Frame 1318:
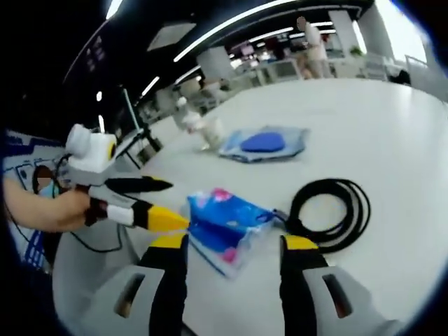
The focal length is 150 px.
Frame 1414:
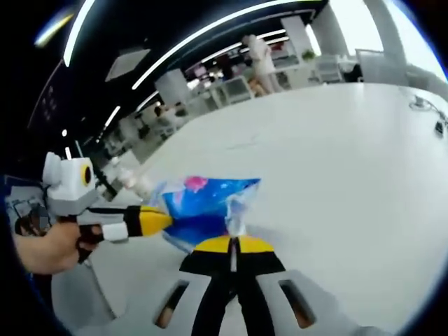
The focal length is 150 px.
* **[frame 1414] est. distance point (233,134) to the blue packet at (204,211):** 41 centimetres
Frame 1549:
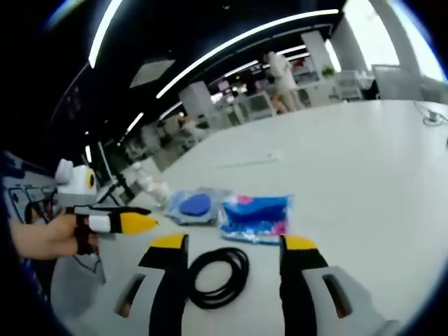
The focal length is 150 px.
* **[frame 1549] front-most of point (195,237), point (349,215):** Point (349,215)
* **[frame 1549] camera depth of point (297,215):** 23 centimetres
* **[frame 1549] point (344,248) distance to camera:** 14 centimetres
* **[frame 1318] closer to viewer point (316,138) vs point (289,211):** Point (289,211)
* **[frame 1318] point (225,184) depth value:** 29 centimetres
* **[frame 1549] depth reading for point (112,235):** 44 centimetres
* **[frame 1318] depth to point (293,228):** 15 centimetres
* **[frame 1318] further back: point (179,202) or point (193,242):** Point (179,202)
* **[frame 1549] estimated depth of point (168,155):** 479 centimetres
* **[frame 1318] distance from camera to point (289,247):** 8 centimetres
